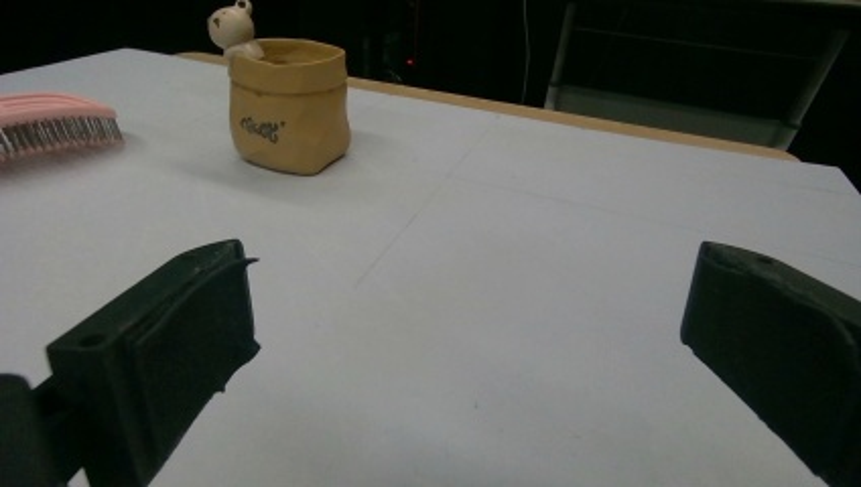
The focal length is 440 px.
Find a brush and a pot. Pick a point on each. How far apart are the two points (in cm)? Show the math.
Brush: pixel (55, 116), depth ≈ 30.8 cm
Pot: pixel (289, 108), depth ≈ 28.5 cm
Offset in the image plane ≈ 17.2 cm
Depth offset = 30.8 − 28.5 = 2.3 cm
Distance = √(offset in the image plane² + depth offset²) = √(17.2² + 2.3²) = 17.4 cm
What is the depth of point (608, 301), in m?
0.220
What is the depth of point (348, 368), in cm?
18.0
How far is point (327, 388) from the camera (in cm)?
17.1
